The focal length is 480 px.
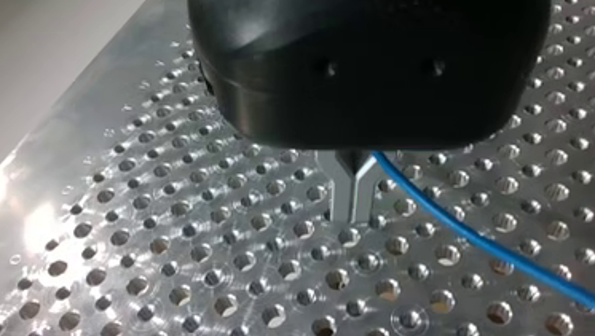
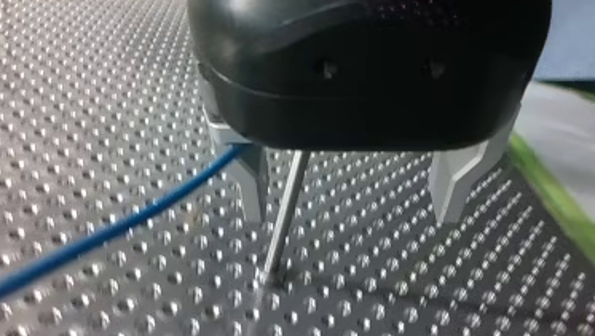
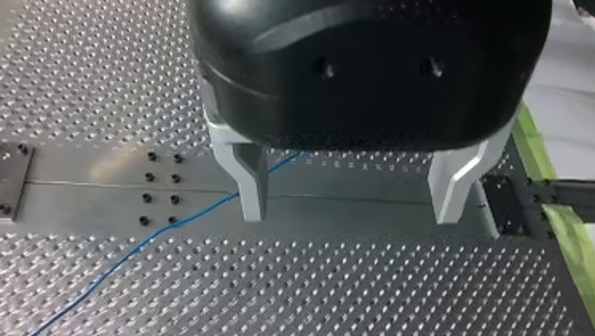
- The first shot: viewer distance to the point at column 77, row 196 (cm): 24.1
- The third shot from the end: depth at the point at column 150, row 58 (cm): 31.1
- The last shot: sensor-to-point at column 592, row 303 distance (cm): 60.2
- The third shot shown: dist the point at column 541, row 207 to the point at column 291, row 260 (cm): 37.7
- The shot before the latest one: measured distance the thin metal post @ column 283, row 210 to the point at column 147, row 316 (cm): 8.0
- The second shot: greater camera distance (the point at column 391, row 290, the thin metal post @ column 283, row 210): point at column 391, row 290
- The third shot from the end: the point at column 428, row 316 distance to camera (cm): 17.4
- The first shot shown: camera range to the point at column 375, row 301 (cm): 18.1
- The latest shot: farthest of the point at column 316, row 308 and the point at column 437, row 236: point at column 437, row 236
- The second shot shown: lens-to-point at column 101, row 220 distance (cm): 27.4
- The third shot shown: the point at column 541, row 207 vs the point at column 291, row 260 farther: point at column 541, row 207
